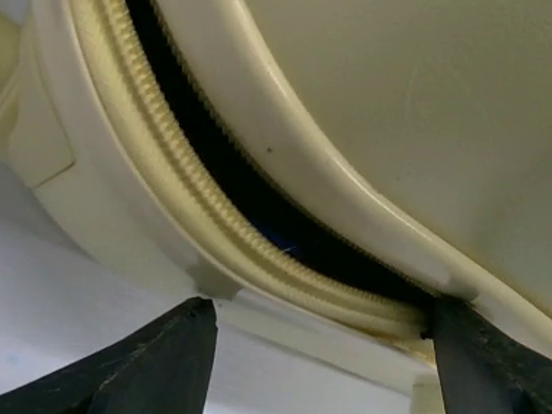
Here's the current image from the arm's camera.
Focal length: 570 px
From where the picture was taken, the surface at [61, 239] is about 19 centimetres away.
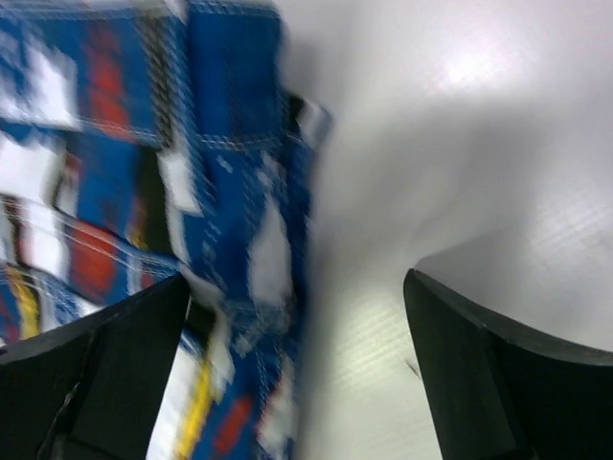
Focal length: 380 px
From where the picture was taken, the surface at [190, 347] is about 15 centimetres away.
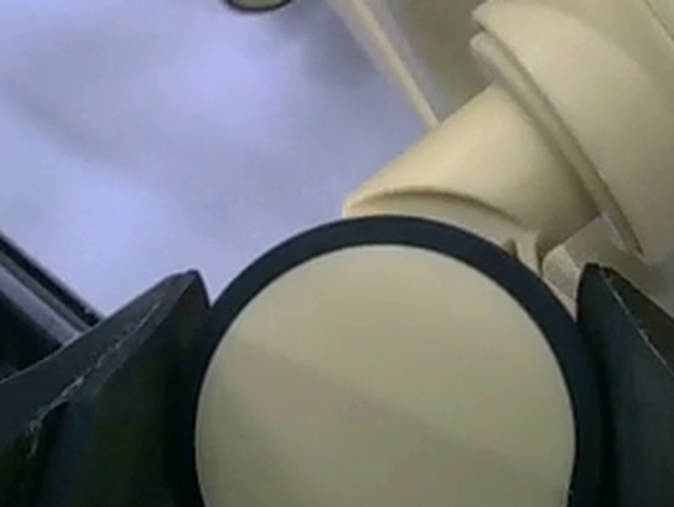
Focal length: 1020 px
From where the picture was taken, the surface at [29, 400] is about 10 centimetres away.
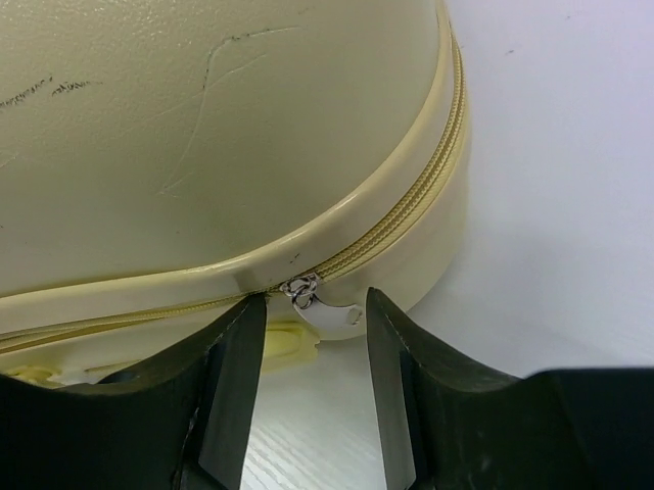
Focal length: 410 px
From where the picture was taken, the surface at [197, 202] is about 11 centimetres away.
